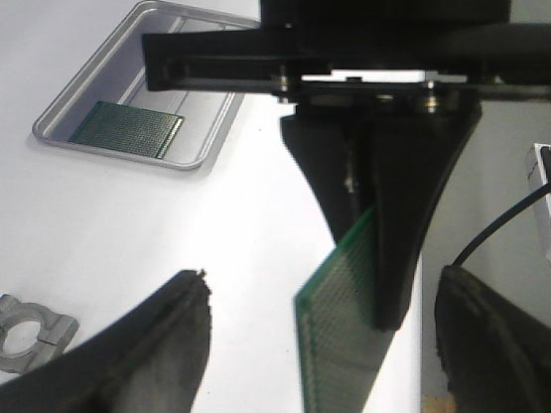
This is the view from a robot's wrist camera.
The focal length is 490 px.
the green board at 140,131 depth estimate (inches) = 17
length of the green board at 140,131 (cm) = 8
